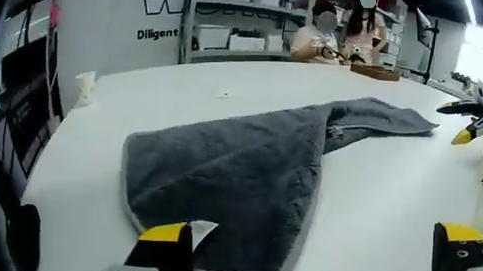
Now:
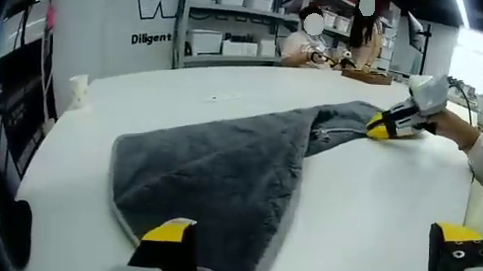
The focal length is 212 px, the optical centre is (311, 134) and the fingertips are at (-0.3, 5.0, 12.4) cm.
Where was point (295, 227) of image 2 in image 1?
[315, 229]
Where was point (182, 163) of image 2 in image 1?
[198, 163]
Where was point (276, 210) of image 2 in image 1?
[298, 210]
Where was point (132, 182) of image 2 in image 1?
[146, 183]
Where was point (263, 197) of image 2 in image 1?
[284, 198]
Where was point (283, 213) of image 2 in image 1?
[305, 213]
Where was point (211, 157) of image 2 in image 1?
[229, 157]
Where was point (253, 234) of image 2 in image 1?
[277, 236]
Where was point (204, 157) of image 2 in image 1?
[222, 157]
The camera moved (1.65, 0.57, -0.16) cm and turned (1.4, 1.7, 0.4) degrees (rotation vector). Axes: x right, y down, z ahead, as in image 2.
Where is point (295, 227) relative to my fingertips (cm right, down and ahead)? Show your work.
In image 1: (315, 229)
Lens distortion: too large to triangulate
Depth: about 19.6 cm
Right of the camera: about -1.6 cm
Down from the camera: about 9.3 cm
From the fingertips = (right, down, depth) - fingertips = (-1.6, 9.3, 19.6) - (-0.3, 5.0, 12.4) = (-1.3, 4.3, 7.2) cm
Between the fingers? no
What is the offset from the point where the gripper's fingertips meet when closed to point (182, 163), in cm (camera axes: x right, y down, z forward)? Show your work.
In image 1: (198, 163)
Lens distortion: too large to triangulate
Depth: about 23.5 cm
Right of the camera: about -16.7 cm
Down from the camera: about 3.8 cm
From the fingertips = (right, down, depth) - fingertips = (-16.7, 3.8, 23.5) - (-0.3, 5.0, 12.4) = (-16.4, -1.2, 11.1) cm
Between the fingers? no
